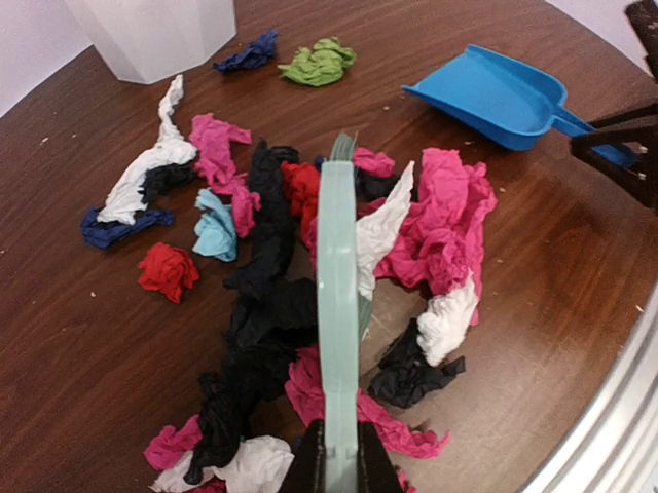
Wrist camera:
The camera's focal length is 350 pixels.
Prompt: Could you estimate how far the spot at (241, 449) is from the camera? (in meters)
Response: Around 0.162 metres.

Prompt: Is it the case that the mint-green brush near (336, 308) lies farther from the camera than the spot at (500, 461)? Return a boolean.
Response: False

Prompt: How far from the camera would you say the spot at (264, 62) is? (in meters)
Response: Around 0.303 metres.

